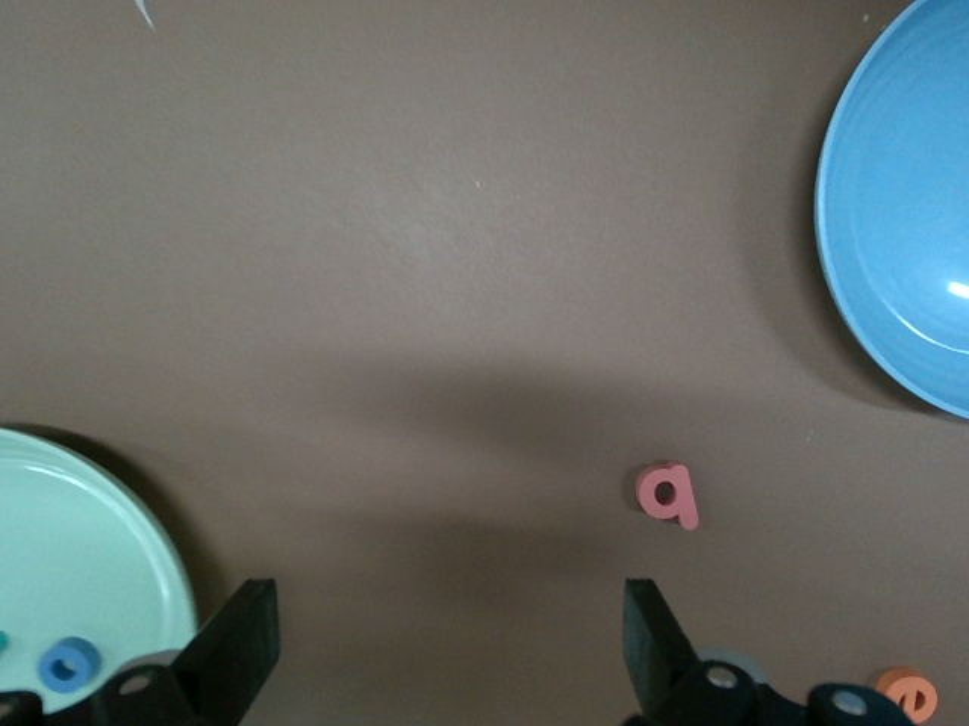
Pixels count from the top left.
- Does hugging the left side of the frame give more or less clearance from the blue plate near (894,174) than hugging the right side?
- more
- Splitting the image down the middle and listing items per half, on which half's list, right or left, does the blue plate near (894,174) appear?
- right
